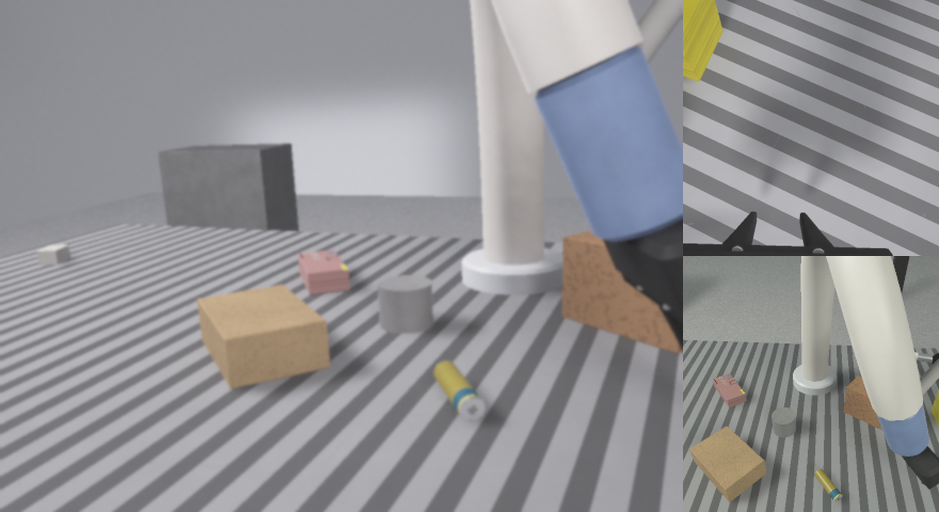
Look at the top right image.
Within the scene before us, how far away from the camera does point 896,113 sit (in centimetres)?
21.9

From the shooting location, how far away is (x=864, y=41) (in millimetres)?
235

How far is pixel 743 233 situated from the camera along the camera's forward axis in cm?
12.9

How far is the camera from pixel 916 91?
0.748 ft

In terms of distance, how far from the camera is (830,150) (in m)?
0.201

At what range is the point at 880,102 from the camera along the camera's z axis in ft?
0.722

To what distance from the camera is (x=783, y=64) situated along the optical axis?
0.713ft

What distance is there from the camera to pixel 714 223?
171mm

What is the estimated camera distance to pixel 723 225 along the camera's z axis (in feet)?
0.563
